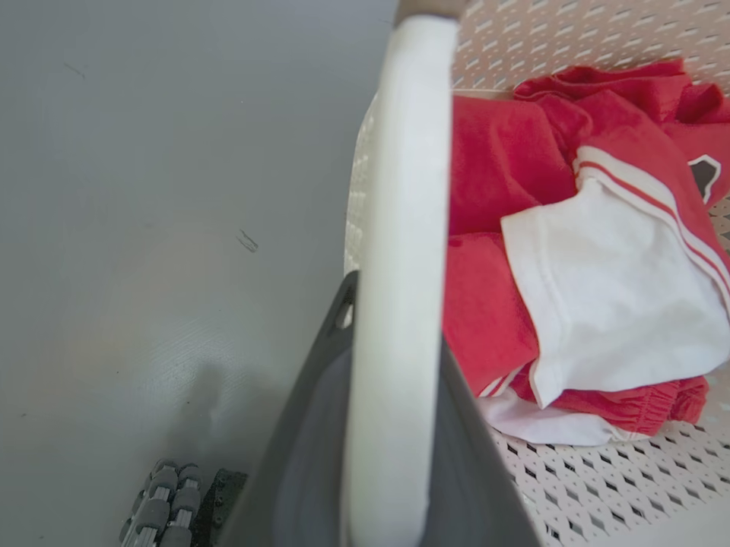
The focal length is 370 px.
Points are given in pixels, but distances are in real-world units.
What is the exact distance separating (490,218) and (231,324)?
0.287 metres

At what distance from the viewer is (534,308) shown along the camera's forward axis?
13.9 centimetres

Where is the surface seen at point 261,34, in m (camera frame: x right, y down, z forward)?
(-0.089, -0.207, 0.311)

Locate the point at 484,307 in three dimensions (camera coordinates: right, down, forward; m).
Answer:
(0.043, 0.012, 0.137)

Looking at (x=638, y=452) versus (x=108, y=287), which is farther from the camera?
(x=108, y=287)

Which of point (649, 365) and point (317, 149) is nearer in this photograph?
point (649, 365)

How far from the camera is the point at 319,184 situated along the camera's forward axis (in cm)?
34.6

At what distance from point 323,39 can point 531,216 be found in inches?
10.78

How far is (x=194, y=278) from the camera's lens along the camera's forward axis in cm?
34.3

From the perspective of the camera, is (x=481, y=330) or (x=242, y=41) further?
(x=242, y=41)

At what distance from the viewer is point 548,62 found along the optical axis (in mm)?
155

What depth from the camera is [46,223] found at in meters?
0.299

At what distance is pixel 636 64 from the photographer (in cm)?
15.4

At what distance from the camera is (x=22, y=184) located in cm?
28.8

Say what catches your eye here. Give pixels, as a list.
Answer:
- white handle (406, 151)

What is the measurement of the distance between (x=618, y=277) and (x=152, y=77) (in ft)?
1.201

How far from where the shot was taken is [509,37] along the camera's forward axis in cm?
14.1

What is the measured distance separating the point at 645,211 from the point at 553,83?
6.8cm
